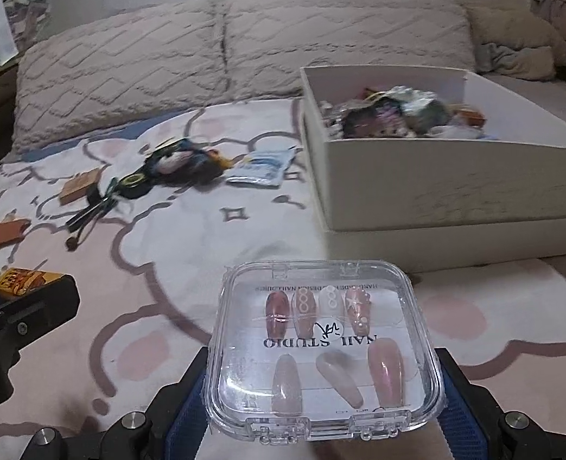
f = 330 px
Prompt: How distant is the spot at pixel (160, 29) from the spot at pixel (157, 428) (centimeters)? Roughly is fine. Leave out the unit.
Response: 94

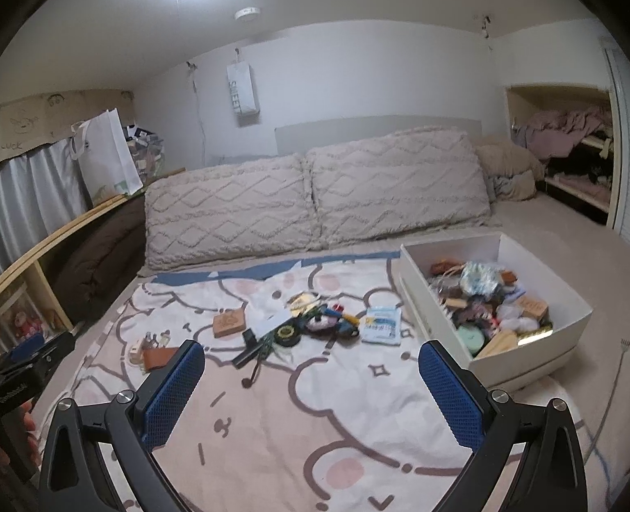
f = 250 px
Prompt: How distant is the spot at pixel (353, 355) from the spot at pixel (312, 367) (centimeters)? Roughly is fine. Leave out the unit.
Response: 7

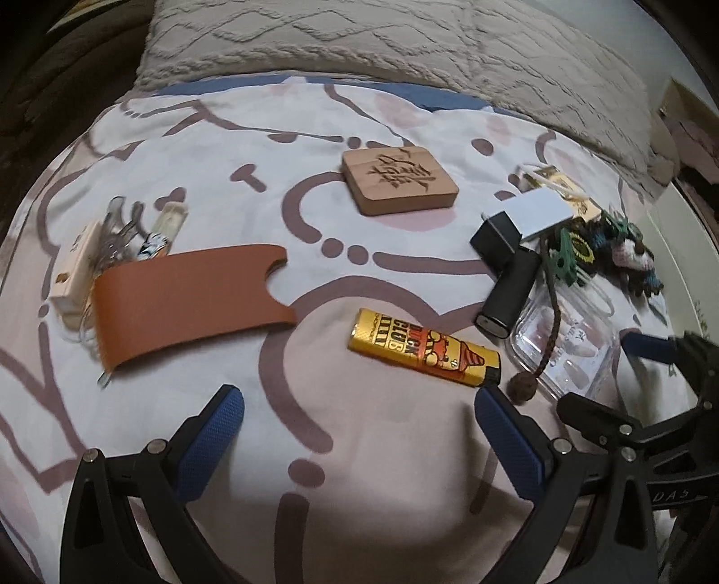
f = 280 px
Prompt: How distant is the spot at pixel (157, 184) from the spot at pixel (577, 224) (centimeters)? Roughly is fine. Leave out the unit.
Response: 34

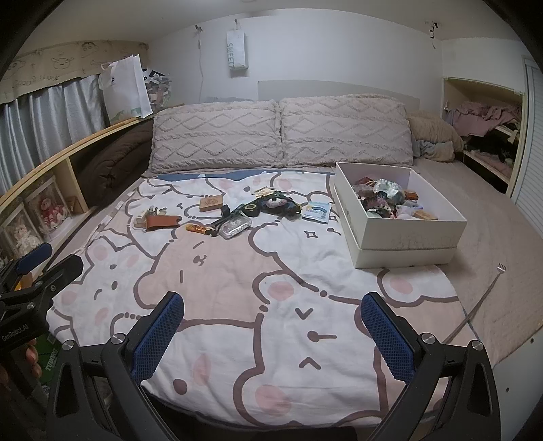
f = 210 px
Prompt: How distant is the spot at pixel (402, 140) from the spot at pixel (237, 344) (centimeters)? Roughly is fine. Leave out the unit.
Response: 107

